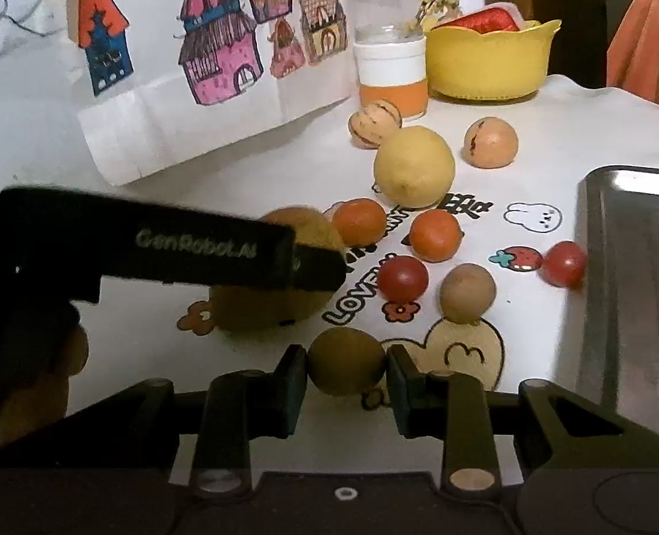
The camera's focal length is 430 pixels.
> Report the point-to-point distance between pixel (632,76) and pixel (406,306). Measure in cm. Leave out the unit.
78.4
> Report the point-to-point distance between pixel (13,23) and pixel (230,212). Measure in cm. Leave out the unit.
22.9
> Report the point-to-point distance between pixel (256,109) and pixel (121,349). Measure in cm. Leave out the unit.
24.7
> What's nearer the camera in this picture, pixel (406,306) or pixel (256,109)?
pixel (406,306)
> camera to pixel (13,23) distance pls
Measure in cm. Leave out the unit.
20.0
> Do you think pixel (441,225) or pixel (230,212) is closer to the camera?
pixel (441,225)
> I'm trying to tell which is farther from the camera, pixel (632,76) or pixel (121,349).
pixel (632,76)
